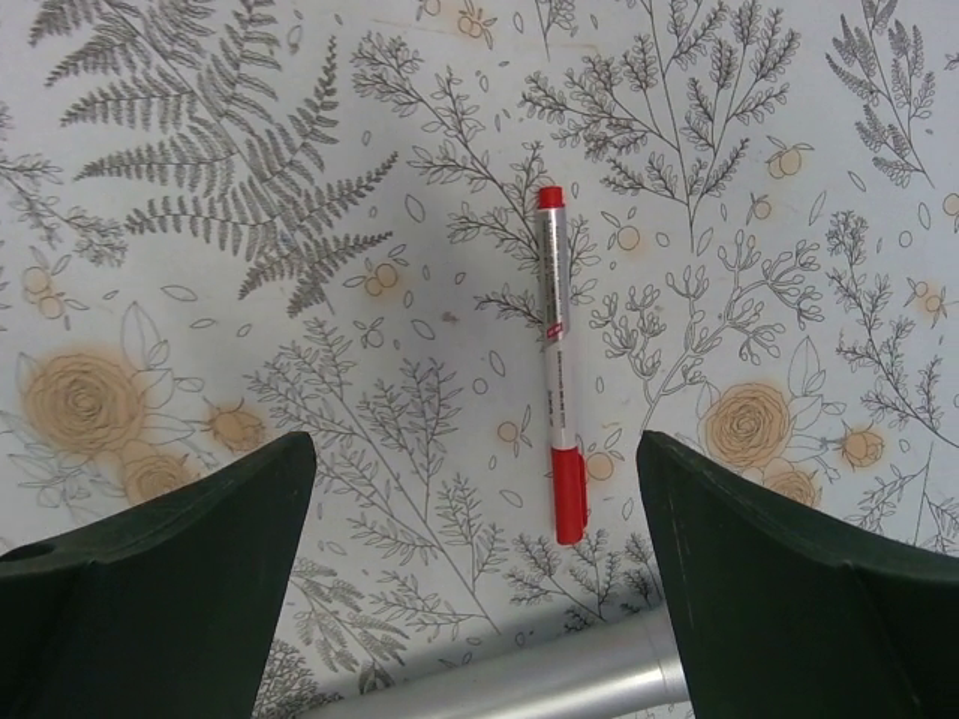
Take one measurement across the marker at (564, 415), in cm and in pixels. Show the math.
Physical size ≈ 14.0 cm
Endpoints: (549, 188), (573, 542)
Apparent size = √((573 − 549)² + (542 − 188)²) = 355 px
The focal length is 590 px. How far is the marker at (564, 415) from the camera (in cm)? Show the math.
Depth = focal length × physical size ÷ apparent size = 590 × 14.0 ÷ 355 = 23.3 cm
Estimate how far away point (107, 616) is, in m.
0.068
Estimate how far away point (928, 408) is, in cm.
25.5
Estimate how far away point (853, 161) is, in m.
0.227
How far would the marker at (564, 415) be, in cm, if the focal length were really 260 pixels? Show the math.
Depth = focal length × physical size ÷ apparent size = 260 × 14.0 ÷ 355 = 10.3 cm
